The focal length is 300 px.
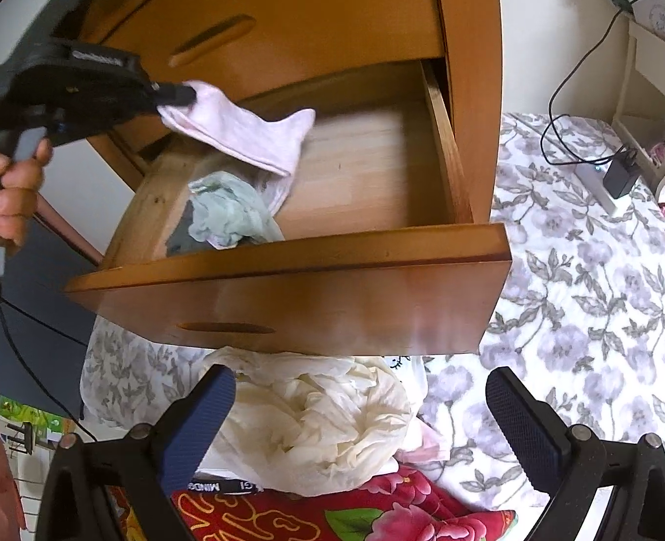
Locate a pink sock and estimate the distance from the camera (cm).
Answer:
(249,131), 24.2 cm

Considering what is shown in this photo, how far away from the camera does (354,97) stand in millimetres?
339

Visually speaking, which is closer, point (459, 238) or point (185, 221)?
point (459, 238)

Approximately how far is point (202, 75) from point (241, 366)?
272mm

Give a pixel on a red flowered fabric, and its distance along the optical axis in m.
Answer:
[342,527], 0.159 m

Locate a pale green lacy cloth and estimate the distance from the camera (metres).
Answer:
(227, 212), 0.230 metres

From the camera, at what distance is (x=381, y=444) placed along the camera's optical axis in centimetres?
21.9

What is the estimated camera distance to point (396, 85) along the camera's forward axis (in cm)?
31.6

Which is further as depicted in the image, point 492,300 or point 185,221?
point 185,221

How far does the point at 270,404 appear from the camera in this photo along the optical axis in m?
0.226

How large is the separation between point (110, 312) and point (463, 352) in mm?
327

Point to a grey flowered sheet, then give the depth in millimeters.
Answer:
(583, 286), 299 millimeters

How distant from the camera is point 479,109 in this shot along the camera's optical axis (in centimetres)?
21.4

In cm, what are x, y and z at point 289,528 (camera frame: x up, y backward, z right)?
(-18.6, -15.7, -3.6)

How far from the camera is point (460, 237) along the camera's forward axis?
4.26 inches

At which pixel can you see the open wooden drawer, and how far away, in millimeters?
[303,246], 131 millimeters

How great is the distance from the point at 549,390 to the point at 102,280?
458 mm

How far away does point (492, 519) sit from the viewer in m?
0.194

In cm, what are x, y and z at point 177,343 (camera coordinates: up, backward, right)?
(-8.2, -30.6, -18.0)

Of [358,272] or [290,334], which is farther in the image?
[290,334]

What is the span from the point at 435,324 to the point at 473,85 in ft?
0.647

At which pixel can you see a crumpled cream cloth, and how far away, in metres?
(323, 423), 0.213 metres

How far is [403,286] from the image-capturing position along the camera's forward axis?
128 millimetres
